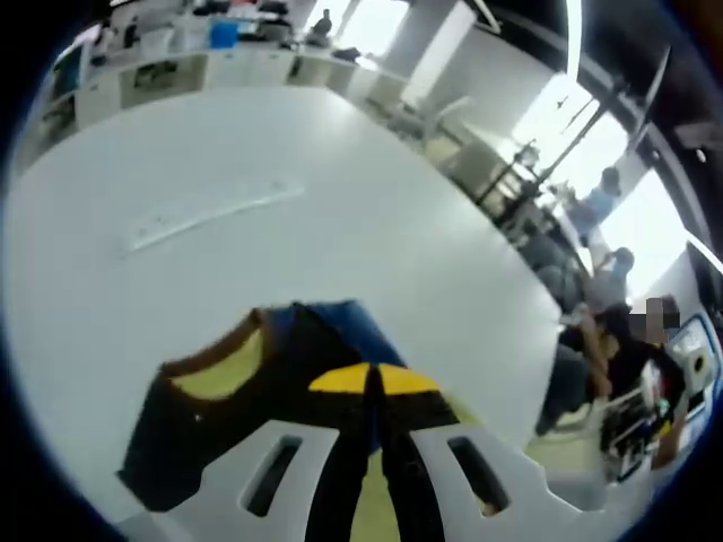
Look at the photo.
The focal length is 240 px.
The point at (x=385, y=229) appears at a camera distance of 0.392 m.
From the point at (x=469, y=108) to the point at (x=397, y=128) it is 2.892 m.
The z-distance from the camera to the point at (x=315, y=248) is 0.313 m.
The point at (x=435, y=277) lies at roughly 0.375 m from the camera.
